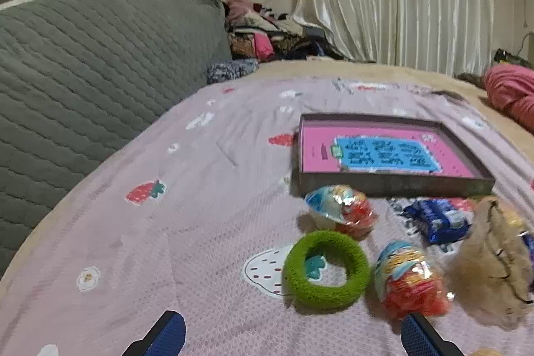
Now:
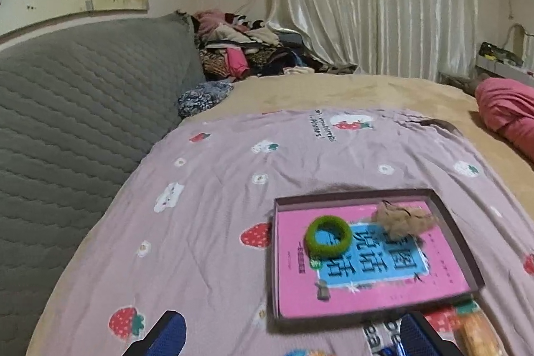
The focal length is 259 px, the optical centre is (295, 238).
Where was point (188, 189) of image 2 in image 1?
[219, 116]
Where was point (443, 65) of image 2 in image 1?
[458, 68]
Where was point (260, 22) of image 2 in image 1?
[286, 15]
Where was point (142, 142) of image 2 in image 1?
[173, 95]
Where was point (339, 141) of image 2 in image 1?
[358, 95]
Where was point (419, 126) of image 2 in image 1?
[430, 95]
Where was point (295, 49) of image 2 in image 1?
[318, 41]
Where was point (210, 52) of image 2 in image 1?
[238, 35]
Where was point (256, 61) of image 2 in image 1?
[281, 47]
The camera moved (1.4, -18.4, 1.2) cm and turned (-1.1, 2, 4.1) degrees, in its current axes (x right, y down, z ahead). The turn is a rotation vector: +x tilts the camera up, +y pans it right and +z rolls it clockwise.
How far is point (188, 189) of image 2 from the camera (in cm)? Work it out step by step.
Match in image 1: (219, 116)
Lens distortion: too large to triangulate
Depth by eye: about 52.6 cm
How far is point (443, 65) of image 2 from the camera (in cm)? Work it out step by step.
Match in image 1: (458, 68)
Lens distortion: too large to triangulate
Depth by eye: about 201.2 cm
